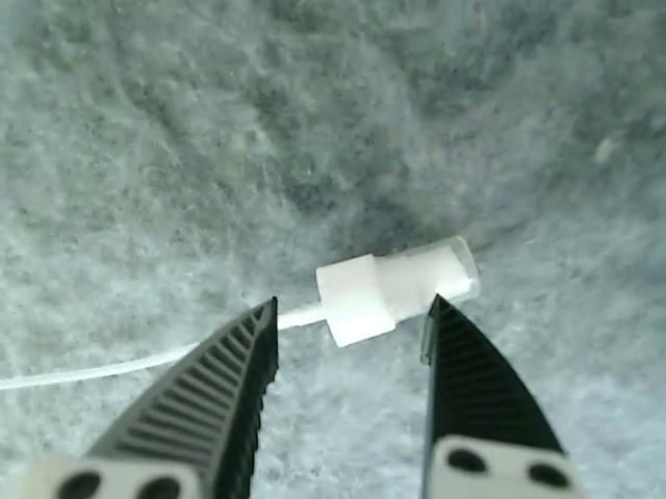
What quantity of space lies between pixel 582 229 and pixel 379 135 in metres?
0.06

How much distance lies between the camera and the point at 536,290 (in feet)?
0.45

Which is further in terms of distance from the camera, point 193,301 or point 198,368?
point 193,301

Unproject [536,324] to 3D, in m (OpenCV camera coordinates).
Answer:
(0.064, 0.024, 0.143)

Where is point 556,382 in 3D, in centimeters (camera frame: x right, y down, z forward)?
(7.4, 4.4, 15.2)

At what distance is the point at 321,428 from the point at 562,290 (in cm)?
8.7

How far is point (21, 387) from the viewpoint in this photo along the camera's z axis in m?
0.15

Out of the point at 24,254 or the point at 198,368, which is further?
the point at 24,254

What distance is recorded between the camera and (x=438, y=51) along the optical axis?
0.365ft

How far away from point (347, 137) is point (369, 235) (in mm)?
27

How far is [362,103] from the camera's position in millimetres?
116

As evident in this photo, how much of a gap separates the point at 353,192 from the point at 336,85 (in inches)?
1.07

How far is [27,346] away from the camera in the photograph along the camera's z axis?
0.15m

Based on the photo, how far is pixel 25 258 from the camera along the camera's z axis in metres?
0.14

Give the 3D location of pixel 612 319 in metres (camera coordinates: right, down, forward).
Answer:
(0.087, 0.022, 0.144)

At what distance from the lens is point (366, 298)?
124 mm

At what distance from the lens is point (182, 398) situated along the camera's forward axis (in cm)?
9.0

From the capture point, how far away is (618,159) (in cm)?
12.3

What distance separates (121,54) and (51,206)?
0.05 m
